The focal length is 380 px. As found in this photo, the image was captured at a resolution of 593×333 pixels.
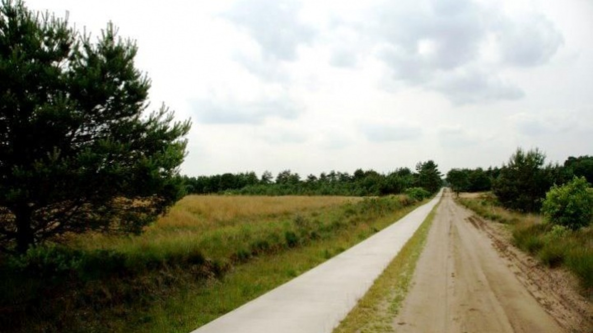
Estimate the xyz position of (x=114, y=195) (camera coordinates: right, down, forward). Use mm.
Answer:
(-3853, 625, 8078)

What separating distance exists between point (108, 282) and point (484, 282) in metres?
9.38

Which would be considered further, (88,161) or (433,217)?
(433,217)

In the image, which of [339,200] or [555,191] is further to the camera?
[339,200]

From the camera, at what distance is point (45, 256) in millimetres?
6691

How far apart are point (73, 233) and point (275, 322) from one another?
5.82m

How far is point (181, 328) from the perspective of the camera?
6980 mm

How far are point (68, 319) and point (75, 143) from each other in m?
3.38

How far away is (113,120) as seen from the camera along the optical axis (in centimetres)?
845

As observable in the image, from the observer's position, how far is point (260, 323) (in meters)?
6.91

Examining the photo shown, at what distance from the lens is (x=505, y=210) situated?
120ft

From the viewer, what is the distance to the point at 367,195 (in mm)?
73750

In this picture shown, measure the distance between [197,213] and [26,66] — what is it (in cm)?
1391

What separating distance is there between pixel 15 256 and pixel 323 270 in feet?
25.2

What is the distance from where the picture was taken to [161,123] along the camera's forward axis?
8.97 m

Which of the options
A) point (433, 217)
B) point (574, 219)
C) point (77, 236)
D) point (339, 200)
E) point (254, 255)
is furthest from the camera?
point (339, 200)

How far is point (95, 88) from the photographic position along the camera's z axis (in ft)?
25.1

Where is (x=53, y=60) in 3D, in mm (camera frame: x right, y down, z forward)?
(-4952, -2159, 7777)

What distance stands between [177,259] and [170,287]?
3.32 feet

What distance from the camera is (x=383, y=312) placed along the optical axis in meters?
7.56

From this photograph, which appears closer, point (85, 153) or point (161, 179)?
point (85, 153)

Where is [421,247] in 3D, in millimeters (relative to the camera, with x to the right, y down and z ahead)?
(5328, 3471, 16250)

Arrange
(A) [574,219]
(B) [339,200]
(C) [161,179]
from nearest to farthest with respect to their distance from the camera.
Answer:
(C) [161,179] < (A) [574,219] < (B) [339,200]
